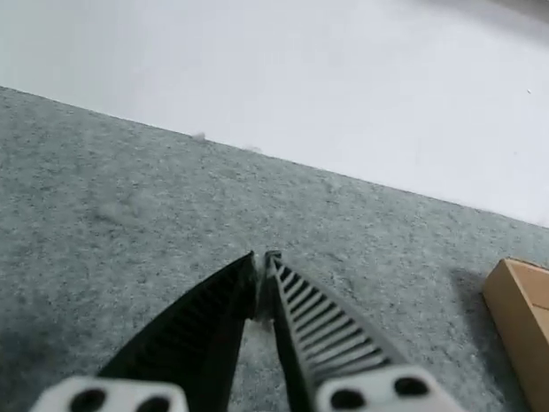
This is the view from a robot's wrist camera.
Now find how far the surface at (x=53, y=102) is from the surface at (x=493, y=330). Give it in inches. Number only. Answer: 18.6
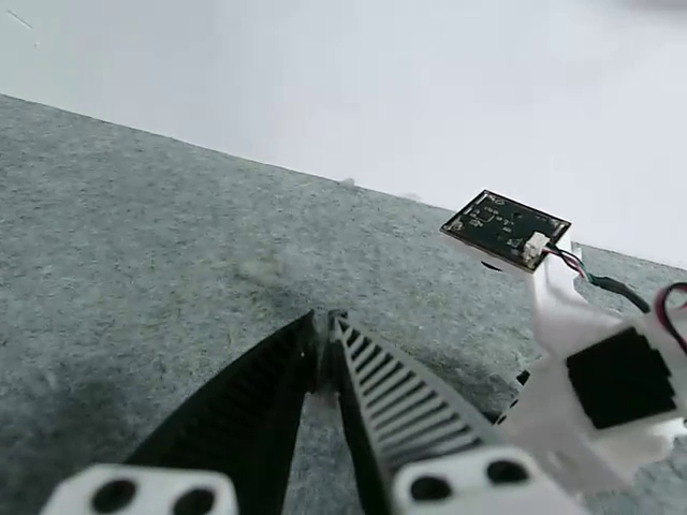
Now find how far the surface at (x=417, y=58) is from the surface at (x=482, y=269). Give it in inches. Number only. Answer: 7.1
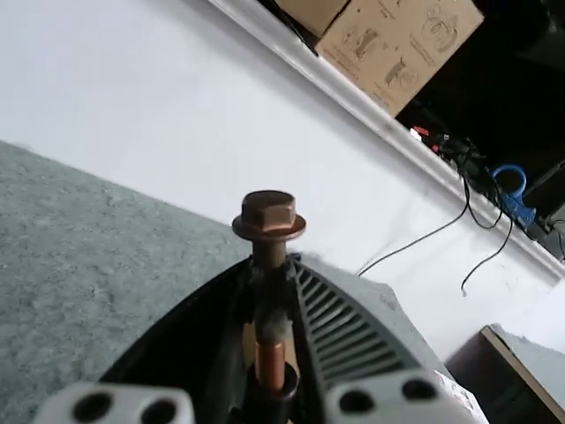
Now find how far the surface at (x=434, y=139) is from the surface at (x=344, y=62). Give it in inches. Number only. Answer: 8.2
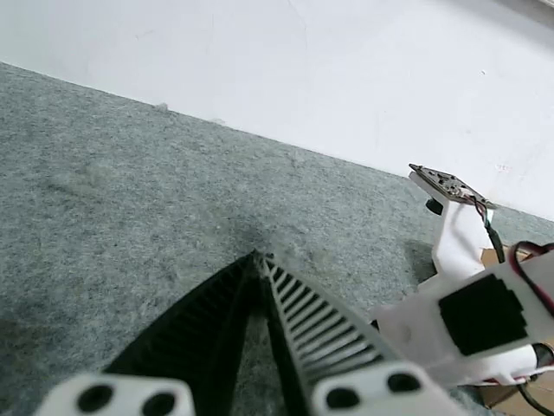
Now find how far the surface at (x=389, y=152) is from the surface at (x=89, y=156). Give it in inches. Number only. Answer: 13.8
